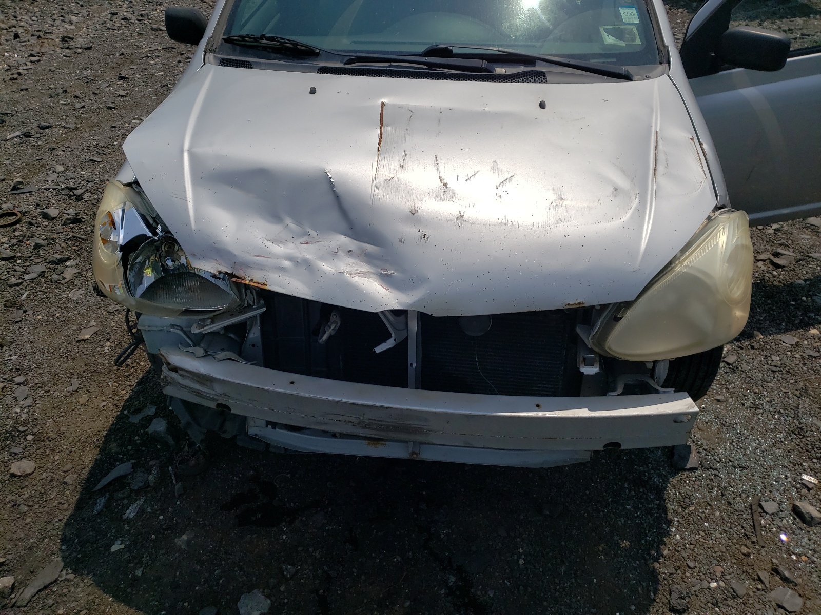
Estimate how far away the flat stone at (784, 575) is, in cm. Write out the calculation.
Edges: (774, 563), (797, 585)
True size ≈ 8.0 cm
Size in pixels = √((797 - 774)² + (585 - 563)²) = 32 px
Focal length ≈ 620 px
Depth = focal length · true size / size in pixels = 620 · 8.0 / 32 = 155.0 cm
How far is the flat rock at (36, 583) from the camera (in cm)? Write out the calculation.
Edges: (15, 604), (63, 562)
True size ≈ 15.8 cm
Size in pixels = √((63 - 15)² + (604 - 562)²) = 64 px
Depth = focal length · true size / size in pixels = 620 · 15.8 / 64 = 153.1 cm
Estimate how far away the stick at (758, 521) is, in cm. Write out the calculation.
Edges: (754, 496), (759, 546)
True size ≈ 13.8 cm
Size in pixels = √((759 - 754)² + (546 - 496)²) = 50 px
Depth = focal length · true size / size in pixels = 620 · 13.8 / 50 = 171.1 cm
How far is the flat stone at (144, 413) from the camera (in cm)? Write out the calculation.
Edges: (129, 421), (156, 406)
True size ≈ 10.1 cm
Size in pixels = √((156 - 129)² + (421 - 406)²) = 31 px
Depth = focal length · true size / size in pixels = 620 · 10.1 / 31 = 202.0 cm
